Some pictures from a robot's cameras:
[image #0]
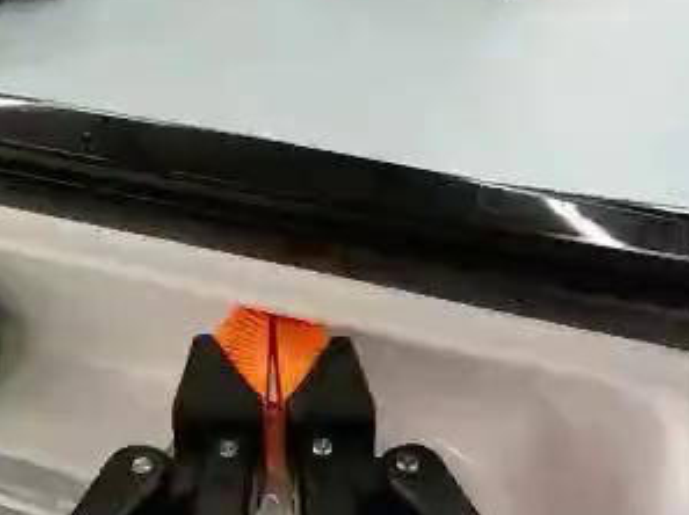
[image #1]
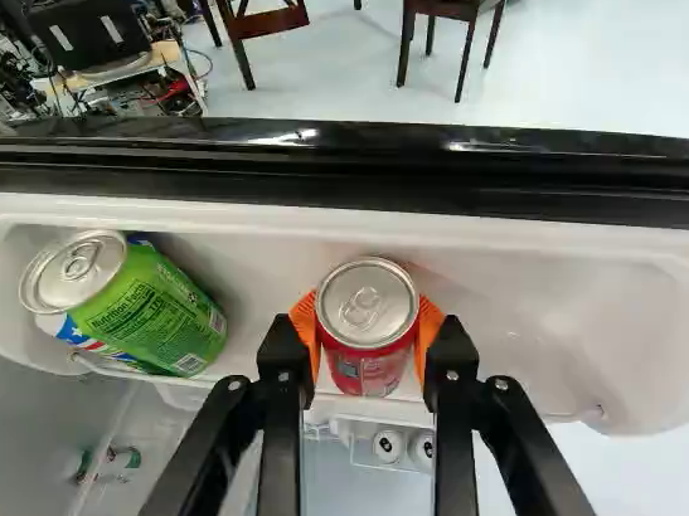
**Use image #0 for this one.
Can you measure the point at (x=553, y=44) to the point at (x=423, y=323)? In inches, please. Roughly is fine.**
61 inches

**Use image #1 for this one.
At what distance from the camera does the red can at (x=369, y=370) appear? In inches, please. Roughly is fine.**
6 inches

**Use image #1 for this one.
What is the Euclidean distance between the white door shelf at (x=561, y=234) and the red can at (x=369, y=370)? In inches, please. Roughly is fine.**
4 inches

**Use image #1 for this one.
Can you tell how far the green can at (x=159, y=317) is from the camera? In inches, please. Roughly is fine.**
8 inches

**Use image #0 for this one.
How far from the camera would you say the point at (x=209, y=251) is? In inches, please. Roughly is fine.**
6 inches

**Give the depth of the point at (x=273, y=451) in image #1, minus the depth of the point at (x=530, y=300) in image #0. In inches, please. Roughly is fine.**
-2 inches

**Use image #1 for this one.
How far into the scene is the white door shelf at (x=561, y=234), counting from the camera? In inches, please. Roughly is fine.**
5 inches

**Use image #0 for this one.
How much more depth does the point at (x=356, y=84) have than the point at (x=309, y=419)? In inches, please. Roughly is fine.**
48 inches

